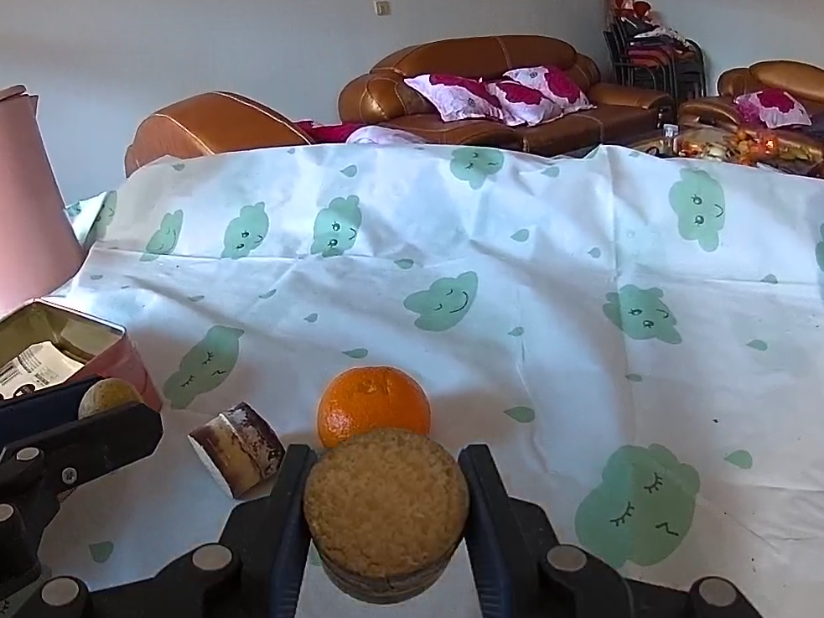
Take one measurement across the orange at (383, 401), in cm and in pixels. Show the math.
Actual size ≈ 4.5 cm
Edge pixels: (317, 411), (425, 396)
Size in the image = sqrt((425 - 317)^2 + (411 - 396)^2) = 109 px
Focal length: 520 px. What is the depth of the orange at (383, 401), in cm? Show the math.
Distance = focal length * actual size / size in the image = 520 * 4.5 / 109 = 21.5 cm
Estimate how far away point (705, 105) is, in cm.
265.9
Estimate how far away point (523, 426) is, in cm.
21.8
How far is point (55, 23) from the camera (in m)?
1.69
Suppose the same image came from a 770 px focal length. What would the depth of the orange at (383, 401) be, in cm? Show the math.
Distance = focal length * actual size / size in the image = 770 * 4.5 / 109 = 31.8 cm
